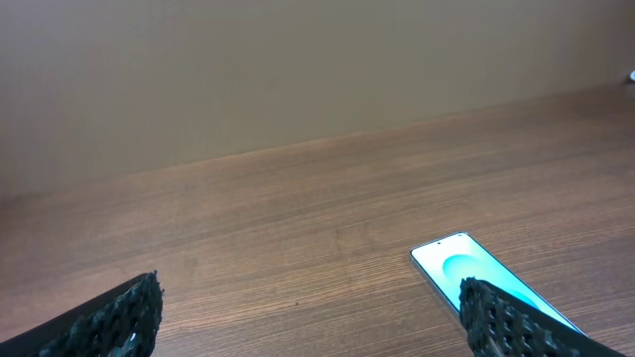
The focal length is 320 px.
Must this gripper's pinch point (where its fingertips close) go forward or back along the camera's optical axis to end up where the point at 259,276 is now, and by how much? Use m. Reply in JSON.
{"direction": "forward", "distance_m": 0.244}

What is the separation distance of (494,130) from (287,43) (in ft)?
1.284

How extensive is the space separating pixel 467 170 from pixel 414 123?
0.653ft

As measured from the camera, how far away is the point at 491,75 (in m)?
0.626

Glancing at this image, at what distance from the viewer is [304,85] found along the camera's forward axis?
571 millimetres

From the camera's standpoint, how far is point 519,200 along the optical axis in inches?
15.45

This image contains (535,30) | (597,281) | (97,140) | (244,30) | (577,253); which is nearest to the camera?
(597,281)

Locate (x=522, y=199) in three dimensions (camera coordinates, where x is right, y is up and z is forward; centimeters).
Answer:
(25.2, -2.5, 39.4)

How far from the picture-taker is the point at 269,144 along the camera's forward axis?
0.614m

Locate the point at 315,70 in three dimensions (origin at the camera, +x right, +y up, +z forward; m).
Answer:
(-0.005, 0.190, 0.562)

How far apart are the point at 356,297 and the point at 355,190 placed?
0.185 meters

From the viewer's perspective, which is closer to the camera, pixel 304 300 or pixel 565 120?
pixel 304 300

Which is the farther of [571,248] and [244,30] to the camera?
[244,30]

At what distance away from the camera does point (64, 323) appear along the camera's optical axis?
0.211 feet

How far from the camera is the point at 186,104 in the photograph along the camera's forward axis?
0.551 metres

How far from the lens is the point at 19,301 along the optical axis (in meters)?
0.351

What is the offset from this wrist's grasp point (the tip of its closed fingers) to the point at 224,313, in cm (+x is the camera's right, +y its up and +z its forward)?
(-8.7, -9.3, 20.8)

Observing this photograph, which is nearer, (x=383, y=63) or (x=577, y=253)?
(x=577, y=253)

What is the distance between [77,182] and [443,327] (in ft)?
2.109

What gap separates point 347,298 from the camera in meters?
0.301

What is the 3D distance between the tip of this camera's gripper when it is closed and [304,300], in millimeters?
226

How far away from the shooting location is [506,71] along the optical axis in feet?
2.061

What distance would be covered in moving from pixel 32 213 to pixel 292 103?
0.467m

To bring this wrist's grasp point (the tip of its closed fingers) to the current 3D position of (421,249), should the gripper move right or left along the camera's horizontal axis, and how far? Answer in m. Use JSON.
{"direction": "right", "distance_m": 0.109}

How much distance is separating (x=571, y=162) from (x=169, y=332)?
546mm

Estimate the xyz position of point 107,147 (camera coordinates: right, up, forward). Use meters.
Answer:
(-0.372, 0.057, 0.564)

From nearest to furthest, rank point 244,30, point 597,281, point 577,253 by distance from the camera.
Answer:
point 597,281
point 577,253
point 244,30
